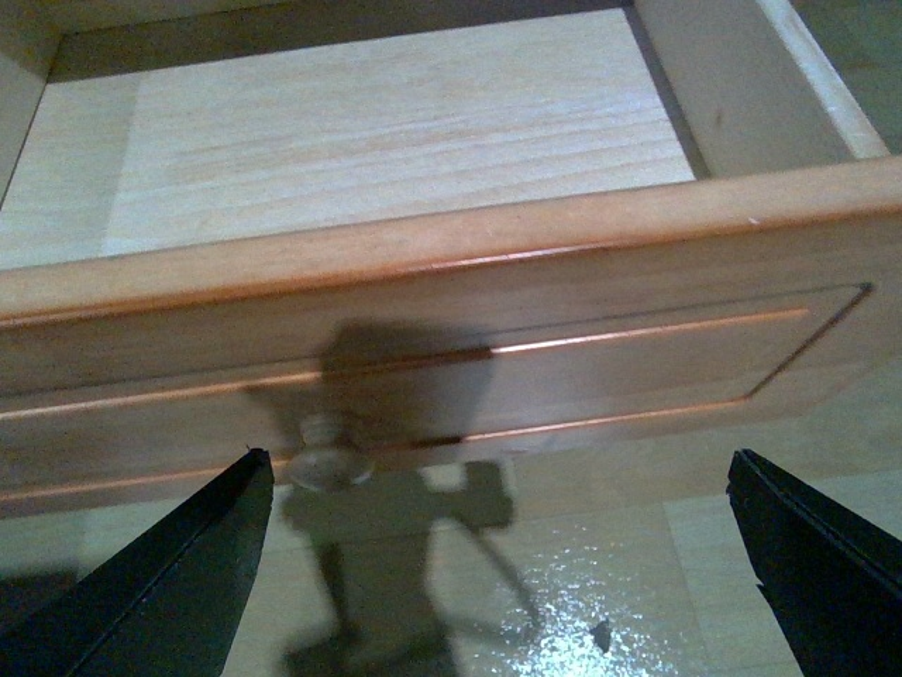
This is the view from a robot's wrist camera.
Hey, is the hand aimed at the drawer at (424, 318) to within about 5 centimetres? Yep
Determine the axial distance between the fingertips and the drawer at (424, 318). Around 1.2 inches
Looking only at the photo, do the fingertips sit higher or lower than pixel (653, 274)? Lower
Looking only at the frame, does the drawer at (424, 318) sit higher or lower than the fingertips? Higher
